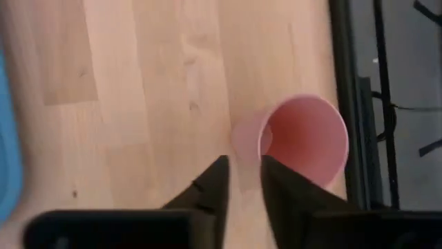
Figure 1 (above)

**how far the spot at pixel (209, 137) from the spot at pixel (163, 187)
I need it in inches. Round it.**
3 inches

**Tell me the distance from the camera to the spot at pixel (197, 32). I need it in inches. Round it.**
9 inches

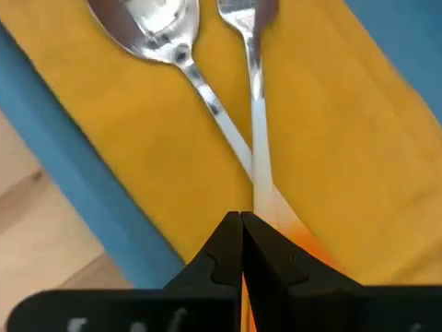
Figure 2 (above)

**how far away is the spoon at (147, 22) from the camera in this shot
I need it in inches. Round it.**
5 inches

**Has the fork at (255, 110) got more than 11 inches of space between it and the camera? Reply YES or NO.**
NO

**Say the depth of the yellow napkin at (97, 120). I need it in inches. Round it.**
5 inches

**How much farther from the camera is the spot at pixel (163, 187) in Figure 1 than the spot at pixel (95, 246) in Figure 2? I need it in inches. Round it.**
4 inches

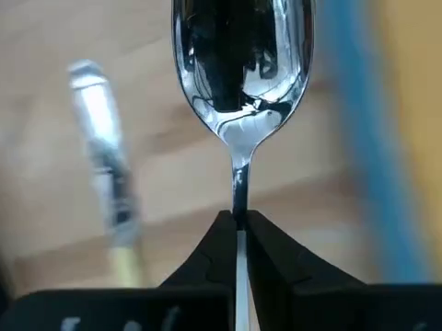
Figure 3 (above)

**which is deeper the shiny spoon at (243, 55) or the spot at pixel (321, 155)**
The spot at pixel (321, 155)

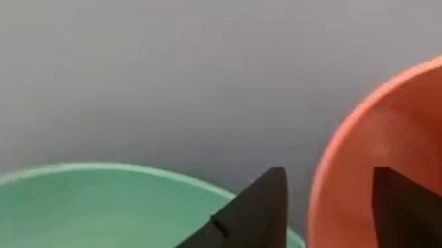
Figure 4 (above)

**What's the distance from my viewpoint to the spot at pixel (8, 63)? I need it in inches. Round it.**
8 inches

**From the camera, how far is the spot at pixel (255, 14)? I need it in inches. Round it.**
7 inches

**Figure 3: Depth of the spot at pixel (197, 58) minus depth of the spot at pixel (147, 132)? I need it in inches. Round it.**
-4 inches

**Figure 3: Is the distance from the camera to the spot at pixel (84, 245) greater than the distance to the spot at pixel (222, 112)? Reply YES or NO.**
YES

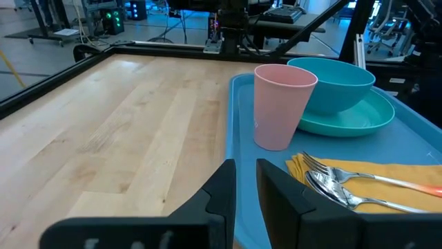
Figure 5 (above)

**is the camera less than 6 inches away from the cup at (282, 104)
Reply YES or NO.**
NO

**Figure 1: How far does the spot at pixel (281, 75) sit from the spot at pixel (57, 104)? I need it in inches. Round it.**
9 inches

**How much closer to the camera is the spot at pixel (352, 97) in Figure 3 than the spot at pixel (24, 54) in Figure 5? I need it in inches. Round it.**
113 inches

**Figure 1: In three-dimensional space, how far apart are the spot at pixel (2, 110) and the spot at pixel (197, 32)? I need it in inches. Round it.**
7 inches

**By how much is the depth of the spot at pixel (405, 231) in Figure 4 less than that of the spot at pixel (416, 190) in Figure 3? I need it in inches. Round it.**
3 inches

